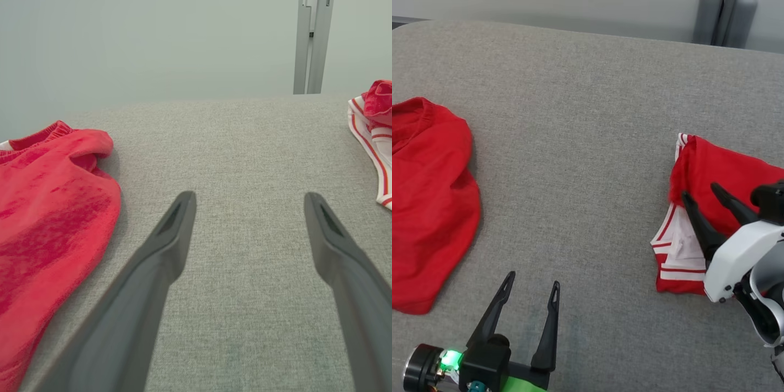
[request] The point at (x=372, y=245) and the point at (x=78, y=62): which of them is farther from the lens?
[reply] That would be the point at (x=78, y=62).
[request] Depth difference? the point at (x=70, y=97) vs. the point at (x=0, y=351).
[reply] I'd say 0.652 m.
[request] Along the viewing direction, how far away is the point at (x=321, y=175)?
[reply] Approximately 0.247 m.
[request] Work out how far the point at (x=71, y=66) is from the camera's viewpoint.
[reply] The depth is 0.761 m.
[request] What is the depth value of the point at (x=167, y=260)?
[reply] Maybe 0.082 m.
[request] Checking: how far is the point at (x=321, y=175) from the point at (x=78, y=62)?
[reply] Estimated: 0.742 m.
